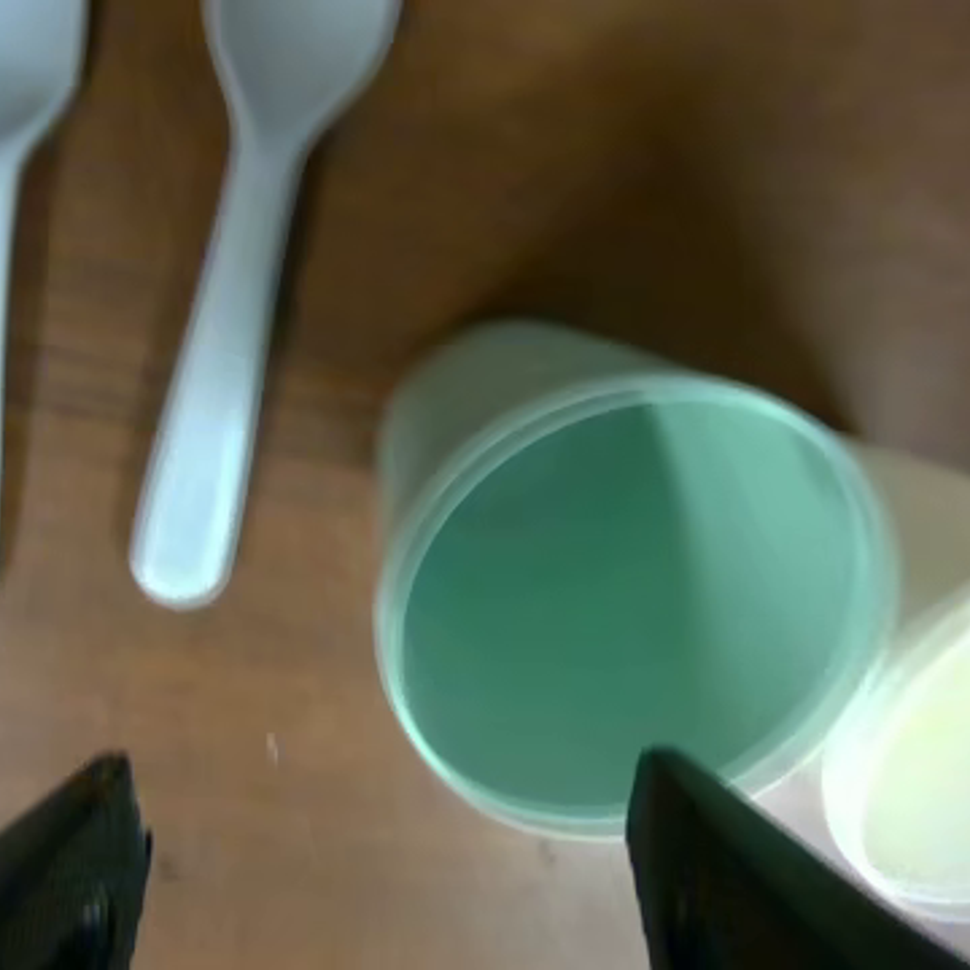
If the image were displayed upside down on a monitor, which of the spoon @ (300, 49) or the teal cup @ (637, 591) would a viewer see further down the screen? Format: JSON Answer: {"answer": "the spoon"}
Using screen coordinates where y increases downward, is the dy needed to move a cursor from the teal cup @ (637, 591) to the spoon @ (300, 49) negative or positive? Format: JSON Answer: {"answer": "negative"}
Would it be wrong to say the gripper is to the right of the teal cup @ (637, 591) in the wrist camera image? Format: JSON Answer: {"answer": "yes"}
